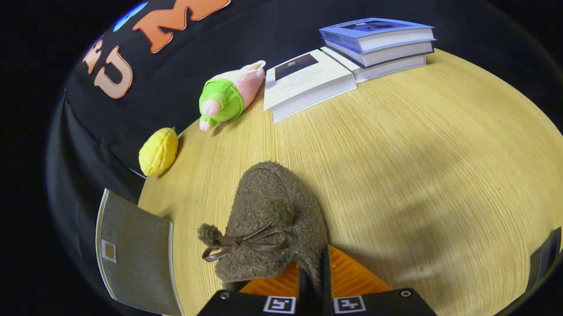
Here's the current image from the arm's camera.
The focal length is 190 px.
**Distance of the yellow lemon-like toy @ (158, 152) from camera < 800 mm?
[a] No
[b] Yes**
[b] Yes

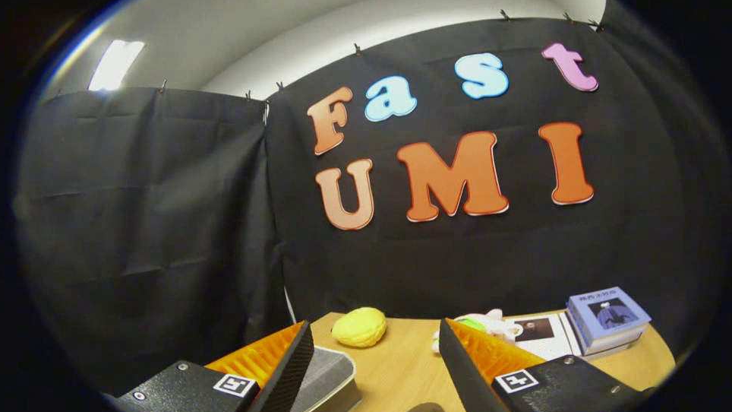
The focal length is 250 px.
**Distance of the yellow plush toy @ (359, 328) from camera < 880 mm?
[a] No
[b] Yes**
[b] Yes

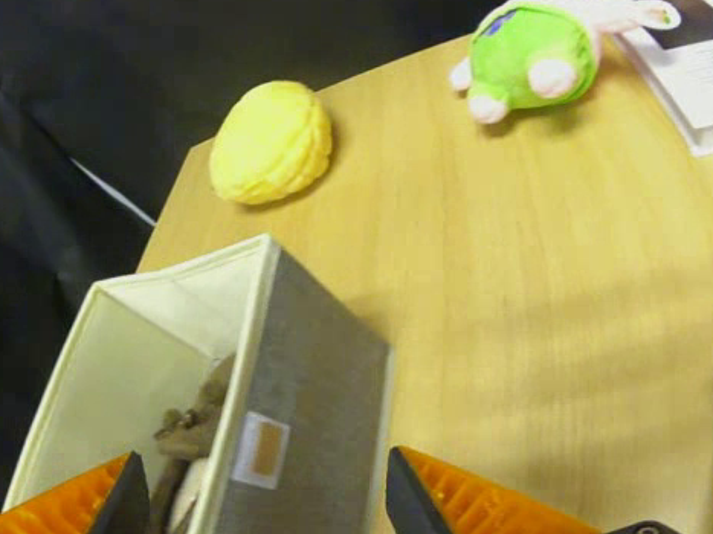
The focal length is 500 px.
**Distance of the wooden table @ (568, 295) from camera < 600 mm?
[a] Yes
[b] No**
[a] Yes

